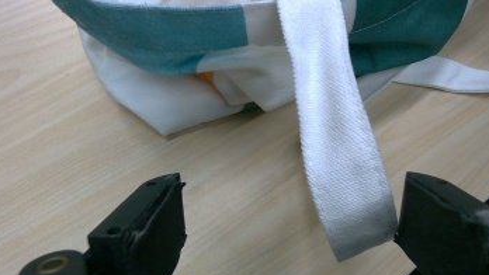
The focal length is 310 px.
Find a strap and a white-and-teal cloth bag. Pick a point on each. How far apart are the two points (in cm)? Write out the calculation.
Strap: at (347, 181), depth ~ 9.9 cm
White-and-teal cloth bag: at (197, 59), depth ~ 13.7 cm
Gap in the image plane ~ 7.9 cm
Depth gap = 13.7 - 9.9 = 3.8 cm
Total distance = sqrt(gap in the image plane**2 + depth gap**2) = sqrt(7.9**2 + 3.8**2) = 8.8 cm
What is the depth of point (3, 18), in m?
0.210
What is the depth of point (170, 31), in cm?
11.6
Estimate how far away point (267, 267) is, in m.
0.162
